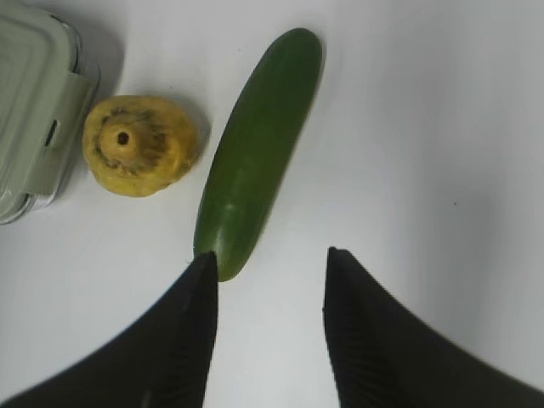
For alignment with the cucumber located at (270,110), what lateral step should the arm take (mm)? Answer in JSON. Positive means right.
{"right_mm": 4}

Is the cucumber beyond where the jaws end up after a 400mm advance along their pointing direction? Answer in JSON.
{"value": false}

